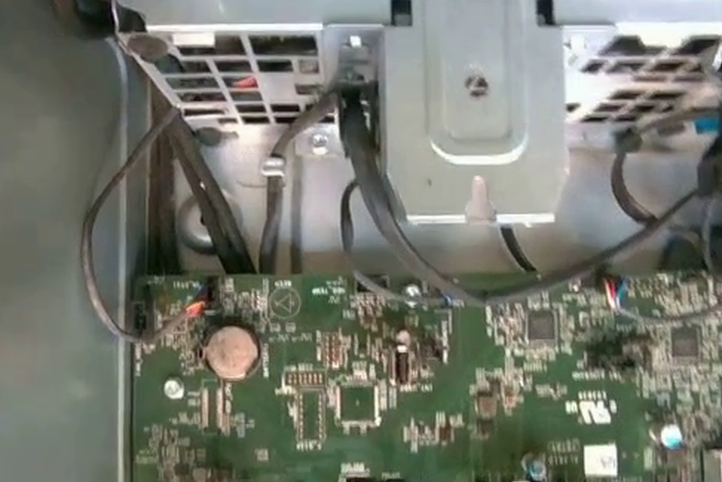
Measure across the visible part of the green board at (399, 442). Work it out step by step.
True size ≈ 22.6 cm
Endpoints: (132, 431), (702, 456)
Apparent size = √((702 − 132)² + (456 − 431)²) = 571 px
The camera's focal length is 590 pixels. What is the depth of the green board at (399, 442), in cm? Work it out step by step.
Distance from the camera = focal length × true size / apparent size = 590 × 22.6 / 571 = 23.4 cm
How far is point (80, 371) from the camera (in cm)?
19.2
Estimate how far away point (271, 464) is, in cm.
23.1
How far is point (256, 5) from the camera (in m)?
0.159
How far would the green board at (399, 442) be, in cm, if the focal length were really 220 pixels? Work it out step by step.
Distance from the camera = focal length × true size / apparent size = 220 × 22.6 / 571 = 8.7 cm
